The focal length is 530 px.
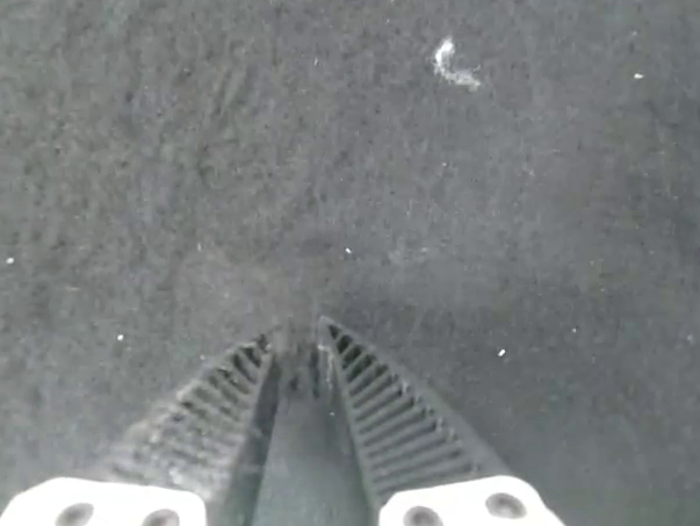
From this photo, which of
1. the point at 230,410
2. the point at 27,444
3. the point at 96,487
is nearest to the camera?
the point at 96,487

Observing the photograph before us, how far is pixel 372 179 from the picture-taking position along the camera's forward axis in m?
0.139

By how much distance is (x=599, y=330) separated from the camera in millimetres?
137

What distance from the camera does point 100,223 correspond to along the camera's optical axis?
0.137m

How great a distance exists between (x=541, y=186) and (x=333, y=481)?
0.300ft

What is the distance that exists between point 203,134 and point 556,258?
0.098m

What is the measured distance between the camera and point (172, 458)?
83 mm

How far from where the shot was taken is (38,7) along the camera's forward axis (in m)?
0.141

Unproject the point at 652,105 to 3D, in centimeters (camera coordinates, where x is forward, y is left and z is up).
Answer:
(14.1, -8.0, 4.2)

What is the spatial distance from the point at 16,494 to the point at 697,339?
0.586 ft

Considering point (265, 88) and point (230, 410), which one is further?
point (265, 88)

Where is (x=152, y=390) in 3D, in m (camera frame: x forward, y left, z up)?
(0.136, 0.051, -0.033)

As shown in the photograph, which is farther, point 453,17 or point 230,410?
point 453,17

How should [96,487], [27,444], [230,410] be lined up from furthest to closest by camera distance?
[27,444]
[230,410]
[96,487]

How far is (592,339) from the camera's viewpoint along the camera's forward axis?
5.39 inches

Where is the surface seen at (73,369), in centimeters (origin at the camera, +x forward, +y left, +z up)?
(13.6, 7.2, -2.8)

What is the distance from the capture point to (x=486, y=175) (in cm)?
13.9

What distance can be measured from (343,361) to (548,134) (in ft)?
0.267

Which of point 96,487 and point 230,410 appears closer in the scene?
point 96,487

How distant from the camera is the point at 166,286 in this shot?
137mm

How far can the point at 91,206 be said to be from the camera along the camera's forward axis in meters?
0.138

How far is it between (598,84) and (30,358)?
0.165 m

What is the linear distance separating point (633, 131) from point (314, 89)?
0.085 meters
